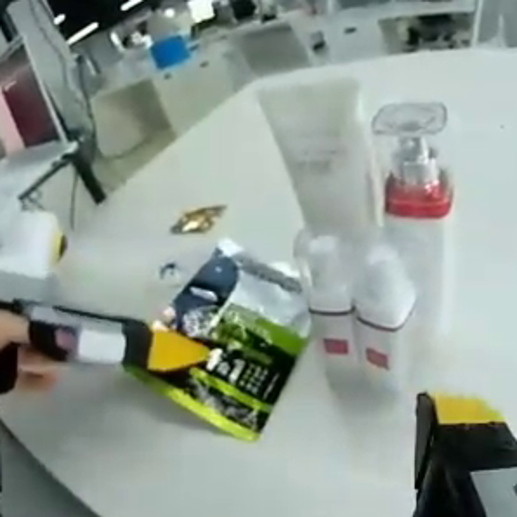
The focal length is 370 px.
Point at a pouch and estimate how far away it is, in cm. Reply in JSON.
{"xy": [238, 340], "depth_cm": 27.6}
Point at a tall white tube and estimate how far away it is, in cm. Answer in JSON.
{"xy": [325, 158], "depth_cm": 19.0}
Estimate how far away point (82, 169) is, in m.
0.85
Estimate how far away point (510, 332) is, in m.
0.19
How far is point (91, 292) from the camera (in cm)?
46.5
